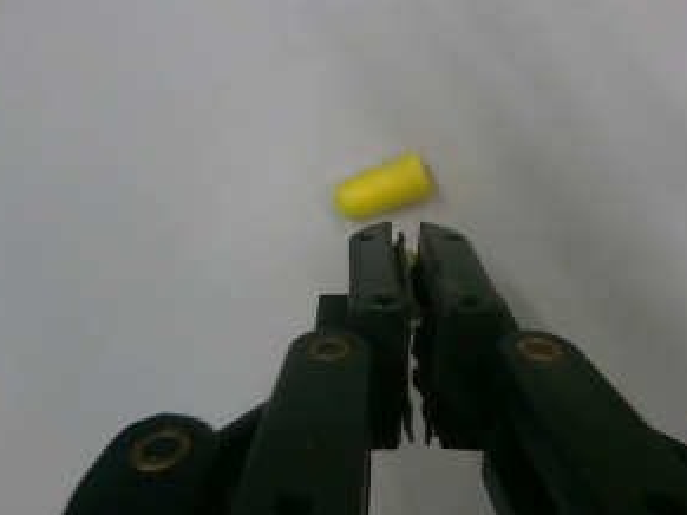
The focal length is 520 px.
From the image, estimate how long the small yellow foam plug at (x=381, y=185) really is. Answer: About 0.025 meters
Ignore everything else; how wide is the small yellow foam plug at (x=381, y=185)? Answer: About 0.011 meters
